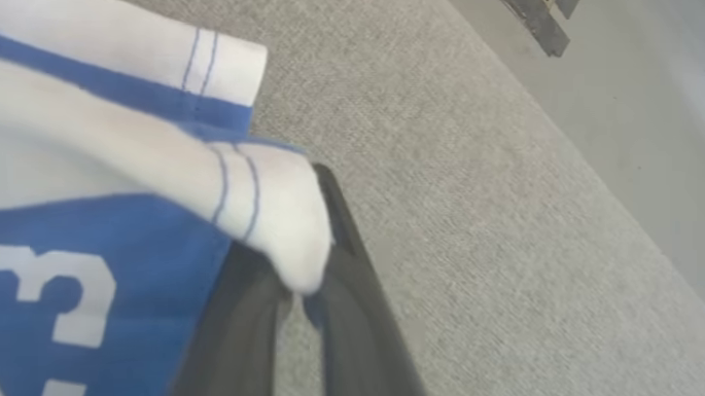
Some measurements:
The camera sees pixel x=43, y=214 at a depth of 10 cm.
The scene depth at pixel x=583, y=268 is 21 cm.
Pixel x=43, y=214 and pixel x=296, y=19 sit about 9 cm from each other.
